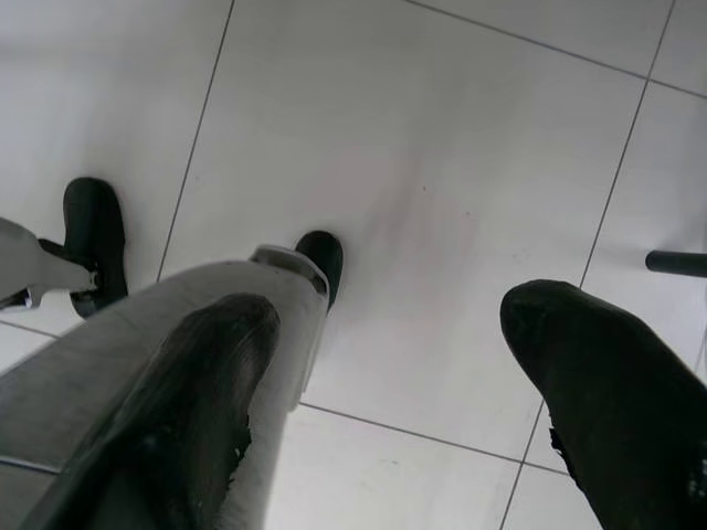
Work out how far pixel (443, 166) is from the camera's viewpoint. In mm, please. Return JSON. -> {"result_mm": 567}
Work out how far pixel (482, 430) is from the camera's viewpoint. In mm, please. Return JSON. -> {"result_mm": 605}
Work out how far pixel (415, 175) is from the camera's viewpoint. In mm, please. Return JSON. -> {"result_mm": 569}
